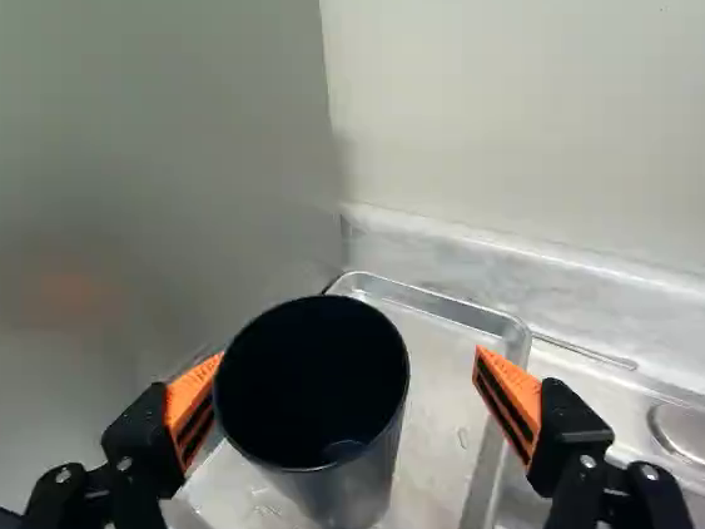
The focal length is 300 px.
1. How much farther away does the shallow metal tray at 432,401 sit than pixel 214,55? Tell me briefly.
About 9.4 cm further away.
2. Between pixel 356,291 and pixel 284,54, which is at greater depth? Tell me briefly.
Pixel 356,291, I'd say.
3. Does the gap between the lens and pixel 217,141 exceed 9 cm?
yes
4. Depth to pixel 212,291, please. Tell me briefly.
Roughly 24.2 cm.
5. How far does the camera sit from pixel 681,267? Tell me briefly.
27.4 cm.
